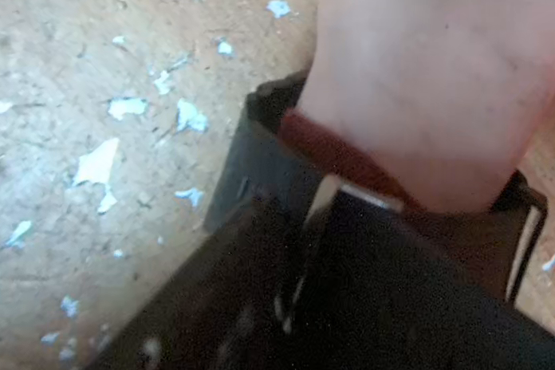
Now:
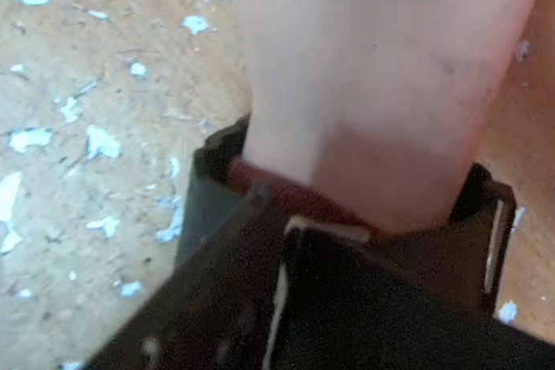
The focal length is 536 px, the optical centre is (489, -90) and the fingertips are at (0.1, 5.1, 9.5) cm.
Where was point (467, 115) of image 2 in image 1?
[524, 114]
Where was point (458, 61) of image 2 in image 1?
[523, 59]
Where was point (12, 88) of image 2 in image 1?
[113, 59]
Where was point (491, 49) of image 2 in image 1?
out of view
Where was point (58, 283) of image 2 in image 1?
[147, 246]
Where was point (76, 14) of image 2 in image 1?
out of view
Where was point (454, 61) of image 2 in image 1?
[519, 59]
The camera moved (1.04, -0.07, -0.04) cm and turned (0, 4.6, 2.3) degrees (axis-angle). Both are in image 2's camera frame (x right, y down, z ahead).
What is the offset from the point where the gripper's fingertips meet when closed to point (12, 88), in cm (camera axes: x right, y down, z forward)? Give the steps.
Same point in image 1: (113, 59)
Lens distortion: small
Without the rotation = (113, 59) rotated by (0, -4.6, -2.3) degrees = (52, 85)
Parallax in x = 52 − 12 = 40 px
Pixels from centre = 52 − 489 = -437 px
Depth = (focal length × move right − pixels from centre × move ahead) ÷ parallax = (536 × 1.04 − (-437) × (-0.04)) ÷ 40 = (557.44 − 17.48) ÷ 40 = 539.96 ÷ 40 = 13.5 cm
Right of the camera ≈ -12.0 cm
Down from the camera ≈ 4.2 cm
Offset = (right, down, depth) − fingertips = (-12.0, 4.2, 13.5) − (0.1, 5.1, 9.5) = (-12.1, -0.9, 4.0) cm
Between the fingers? no
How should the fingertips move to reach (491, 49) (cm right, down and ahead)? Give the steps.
Same point in image 1: out of view, so can't triangulate
Depth by eye ≈ 13.5 cm
Right of the camera ≈ 0.0 cm
Down from the camera ≈ 3.3 cm
Offset = (right, down, depth) − fingertips = (0.0, 3.3, 13.5) − (0.1, 5.1, 9.5) = (-0.1, -1.8, 4.0) cm
Between the fingers? no
